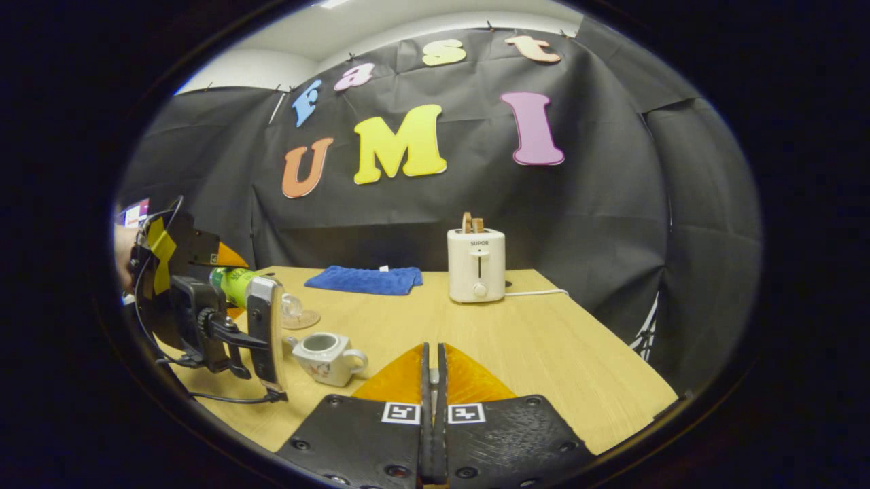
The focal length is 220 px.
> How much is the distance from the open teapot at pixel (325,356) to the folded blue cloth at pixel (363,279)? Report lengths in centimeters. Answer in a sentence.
The actual distance between the open teapot at pixel (325,356) and the folded blue cloth at pixel (363,279) is close to 45.8 cm.
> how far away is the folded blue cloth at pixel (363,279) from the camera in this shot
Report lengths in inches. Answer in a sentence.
The z-distance from the camera to the folded blue cloth at pixel (363,279) is 25.2 in.
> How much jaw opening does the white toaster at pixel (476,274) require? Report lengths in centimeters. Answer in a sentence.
The estimated width of the white toaster at pixel (476,274) is 12.0 cm.
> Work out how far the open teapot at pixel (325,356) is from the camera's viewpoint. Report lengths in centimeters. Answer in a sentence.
The distance between the lens and the open teapot at pixel (325,356) is 19.7 cm.
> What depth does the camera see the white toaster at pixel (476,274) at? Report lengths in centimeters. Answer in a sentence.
From where the picture was taken, the white toaster at pixel (476,274) is about 45.7 cm away.
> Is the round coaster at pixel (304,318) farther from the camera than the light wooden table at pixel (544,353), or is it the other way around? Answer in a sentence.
Seen from the camera, of the round coaster at pixel (304,318) and the light wooden table at pixel (544,353) the further one is the round coaster.
